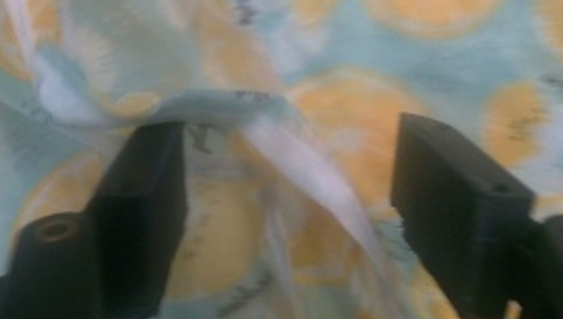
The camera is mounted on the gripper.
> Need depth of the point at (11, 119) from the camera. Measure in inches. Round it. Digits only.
6
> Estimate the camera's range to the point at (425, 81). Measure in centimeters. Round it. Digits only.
15
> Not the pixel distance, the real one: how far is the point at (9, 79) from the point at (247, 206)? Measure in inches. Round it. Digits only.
4
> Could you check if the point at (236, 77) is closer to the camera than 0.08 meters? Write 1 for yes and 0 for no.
0
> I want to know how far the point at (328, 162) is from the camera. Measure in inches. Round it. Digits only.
5
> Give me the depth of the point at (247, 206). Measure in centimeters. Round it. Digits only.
12
